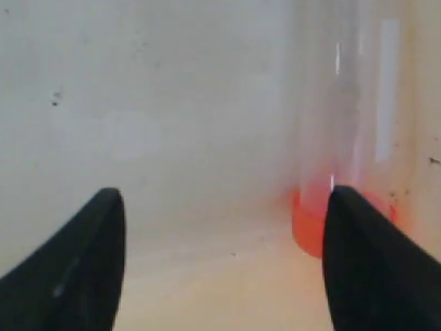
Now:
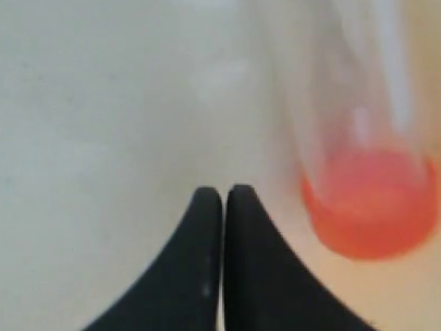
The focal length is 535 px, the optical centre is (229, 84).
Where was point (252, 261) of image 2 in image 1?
on the gripper
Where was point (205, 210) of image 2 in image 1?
on the gripper
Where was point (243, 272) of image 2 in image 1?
on the gripper
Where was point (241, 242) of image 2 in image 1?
on the gripper
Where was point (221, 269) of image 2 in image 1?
on the gripper
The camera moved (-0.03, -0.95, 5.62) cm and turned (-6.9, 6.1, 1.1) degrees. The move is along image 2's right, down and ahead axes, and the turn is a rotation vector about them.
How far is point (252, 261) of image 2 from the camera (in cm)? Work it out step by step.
Same point in image 1: it moves with the camera, so can't triangulate
Depth ≈ 8.5 cm
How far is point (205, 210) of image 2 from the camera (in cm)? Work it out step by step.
Same point in image 1: it moves with the camera, so can't triangulate
Depth ≈ 10.3 cm
